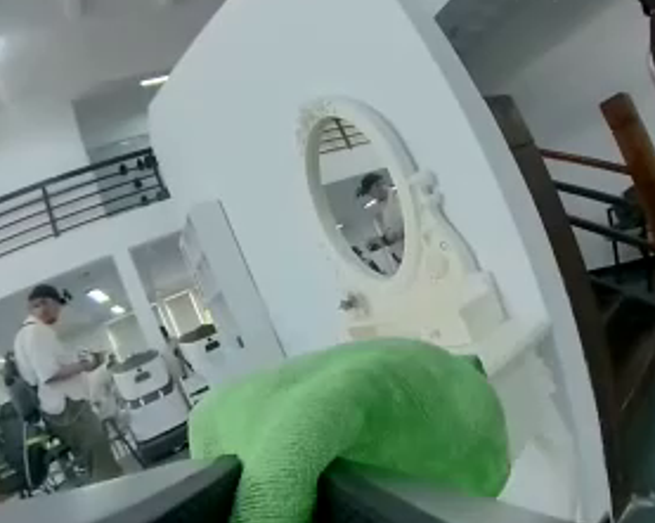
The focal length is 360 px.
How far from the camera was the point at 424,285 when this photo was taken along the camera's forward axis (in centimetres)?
103.9

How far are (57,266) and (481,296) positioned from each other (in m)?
4.578

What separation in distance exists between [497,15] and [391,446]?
11.528 feet

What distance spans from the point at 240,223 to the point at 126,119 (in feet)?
12.340

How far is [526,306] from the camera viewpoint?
812 mm

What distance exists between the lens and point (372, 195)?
1.201 meters

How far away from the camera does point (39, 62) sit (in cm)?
393.5

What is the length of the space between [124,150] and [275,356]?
393.3cm

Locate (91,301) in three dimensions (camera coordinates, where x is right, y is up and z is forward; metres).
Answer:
(-2.898, -0.477, 3.809)

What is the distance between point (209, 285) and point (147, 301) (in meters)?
1.818

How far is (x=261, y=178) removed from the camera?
5.852 ft

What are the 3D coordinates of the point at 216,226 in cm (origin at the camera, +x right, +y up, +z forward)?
(-80.9, 26.5, 252.7)

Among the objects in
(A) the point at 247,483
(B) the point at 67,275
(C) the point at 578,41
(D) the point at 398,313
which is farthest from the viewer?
(B) the point at 67,275

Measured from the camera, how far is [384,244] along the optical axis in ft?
4.023

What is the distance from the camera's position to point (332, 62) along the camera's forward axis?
1.049 m

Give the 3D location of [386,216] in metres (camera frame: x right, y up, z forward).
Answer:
(0.194, 0.147, 1.172)

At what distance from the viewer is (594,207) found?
2451mm

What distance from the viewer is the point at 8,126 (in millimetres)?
3736

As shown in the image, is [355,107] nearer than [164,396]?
Yes

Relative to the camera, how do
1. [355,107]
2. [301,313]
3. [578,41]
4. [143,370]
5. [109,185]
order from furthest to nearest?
[109,185], [143,370], [578,41], [301,313], [355,107]

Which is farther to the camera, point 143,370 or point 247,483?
point 143,370

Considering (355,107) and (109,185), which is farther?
(109,185)

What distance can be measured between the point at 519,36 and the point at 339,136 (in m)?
2.530
